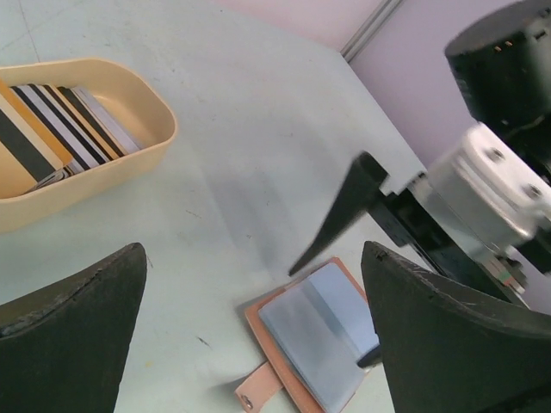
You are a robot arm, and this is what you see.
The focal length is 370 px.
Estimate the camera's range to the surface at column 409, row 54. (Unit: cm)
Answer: 83.0cm
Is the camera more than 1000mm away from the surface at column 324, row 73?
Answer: No
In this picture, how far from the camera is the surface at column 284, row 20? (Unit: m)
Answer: 0.749m
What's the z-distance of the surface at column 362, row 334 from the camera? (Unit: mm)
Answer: 345mm
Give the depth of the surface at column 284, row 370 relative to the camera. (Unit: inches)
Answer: 10.9in
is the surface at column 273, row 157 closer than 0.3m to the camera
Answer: No
